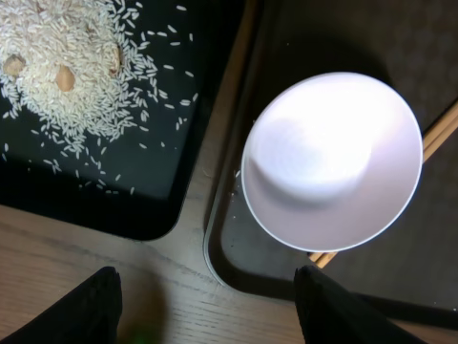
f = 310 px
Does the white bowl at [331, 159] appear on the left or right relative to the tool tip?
I'd say right.
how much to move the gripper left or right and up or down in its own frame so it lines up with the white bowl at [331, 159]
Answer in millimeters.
Go 98 millimeters right and 24 millimeters down.
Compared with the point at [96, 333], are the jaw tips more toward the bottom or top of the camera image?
The jaw tips are nearer the top of the camera image than the point at [96, 333].
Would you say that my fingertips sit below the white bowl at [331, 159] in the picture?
Yes.
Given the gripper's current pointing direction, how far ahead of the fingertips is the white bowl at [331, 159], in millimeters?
149 millimeters in the pointing direction.
